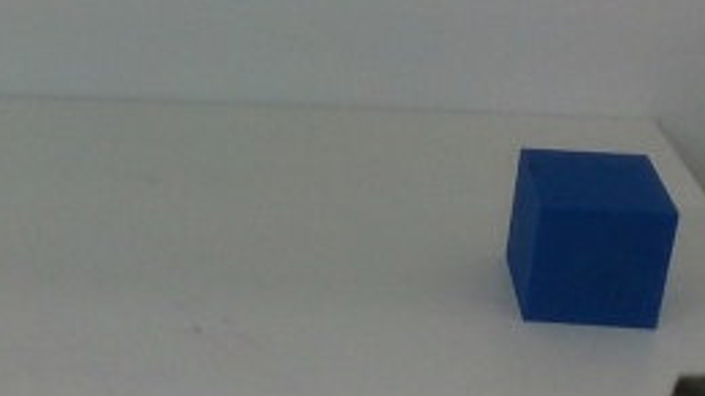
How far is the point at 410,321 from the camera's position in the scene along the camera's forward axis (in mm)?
492

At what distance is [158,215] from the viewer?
0.550 meters

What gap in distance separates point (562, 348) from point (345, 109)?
23.8 centimetres

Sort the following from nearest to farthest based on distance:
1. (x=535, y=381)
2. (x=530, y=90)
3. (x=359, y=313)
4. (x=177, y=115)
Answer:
(x=535, y=381) < (x=359, y=313) < (x=177, y=115) < (x=530, y=90)

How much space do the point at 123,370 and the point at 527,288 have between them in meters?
0.163

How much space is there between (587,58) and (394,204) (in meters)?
0.181

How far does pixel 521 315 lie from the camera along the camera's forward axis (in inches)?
19.85

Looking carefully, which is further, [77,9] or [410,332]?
[77,9]

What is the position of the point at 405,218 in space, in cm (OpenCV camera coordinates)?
(2.4, 0.9, 57.2)

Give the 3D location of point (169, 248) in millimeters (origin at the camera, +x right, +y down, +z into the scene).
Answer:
(-79, 22, 525)

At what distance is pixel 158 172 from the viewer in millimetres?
590

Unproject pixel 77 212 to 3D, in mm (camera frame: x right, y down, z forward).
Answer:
(-124, 7, 546)

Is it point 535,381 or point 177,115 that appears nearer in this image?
point 535,381

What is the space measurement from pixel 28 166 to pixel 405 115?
21.2 cm

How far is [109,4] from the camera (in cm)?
65.6

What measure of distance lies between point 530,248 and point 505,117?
8.06 inches

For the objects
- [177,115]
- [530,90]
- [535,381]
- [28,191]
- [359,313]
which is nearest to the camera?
[535,381]

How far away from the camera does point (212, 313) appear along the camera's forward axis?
484mm

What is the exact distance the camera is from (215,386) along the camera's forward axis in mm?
439

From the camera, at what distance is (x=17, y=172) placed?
22.71 inches

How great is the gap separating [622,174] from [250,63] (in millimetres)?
246

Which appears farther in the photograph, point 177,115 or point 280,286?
point 177,115

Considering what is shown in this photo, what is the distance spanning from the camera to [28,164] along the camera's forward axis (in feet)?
1.926
